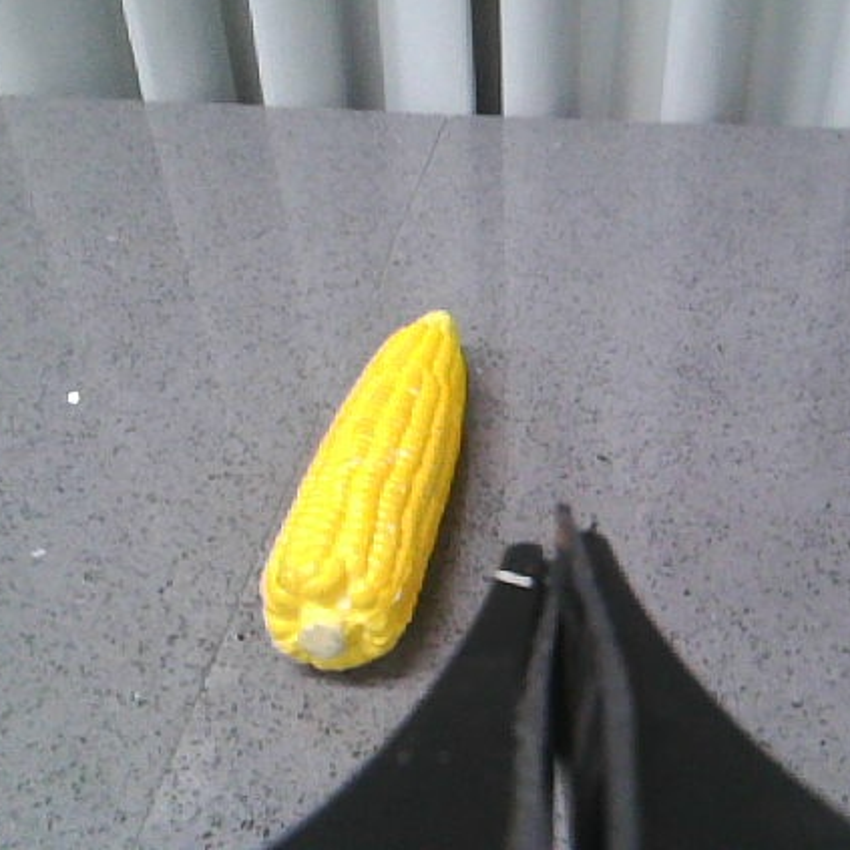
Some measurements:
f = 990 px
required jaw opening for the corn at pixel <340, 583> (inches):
2
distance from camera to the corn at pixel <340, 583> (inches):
12
